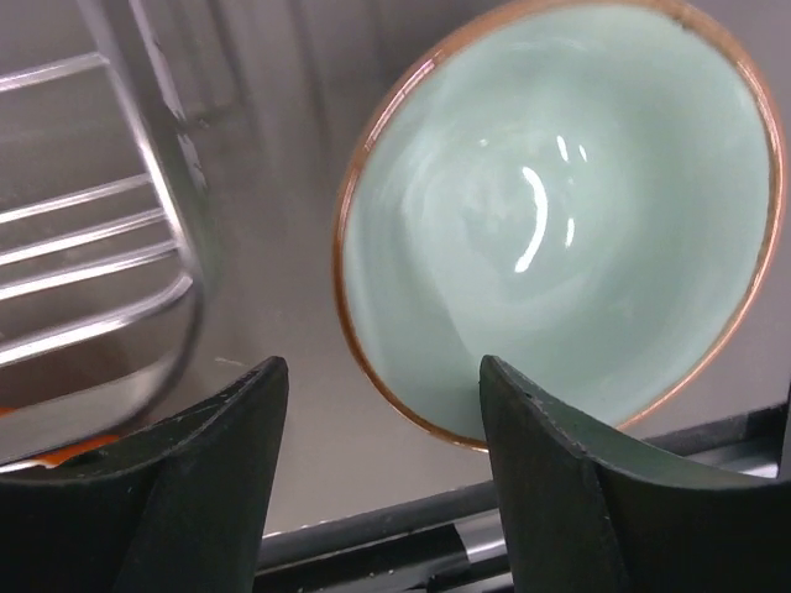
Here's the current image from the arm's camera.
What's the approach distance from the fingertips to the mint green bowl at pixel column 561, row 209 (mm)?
51 millimeters in the pointing direction.
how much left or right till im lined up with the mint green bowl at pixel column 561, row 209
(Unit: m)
Roughly 0.061 meters right for the mint green bowl at pixel column 561, row 209.
